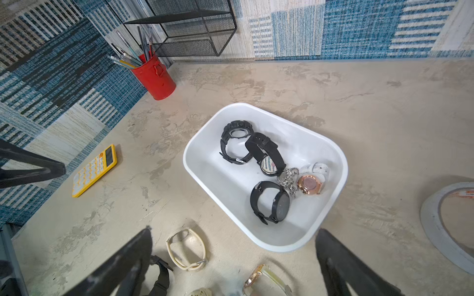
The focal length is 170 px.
Tell me which is farther from the gripper's fingertips, the black-strapped watch at x=280, y=206 or the white storage box at x=227, y=181. white storage box
Take the black-strapped watch at x=280, y=206 as the reference point: in the frame, is the black watch at x=270, y=161 up or down from it? up
Should the gripper move right or left so that it ends up farther from the black watch at x=270, y=161? left
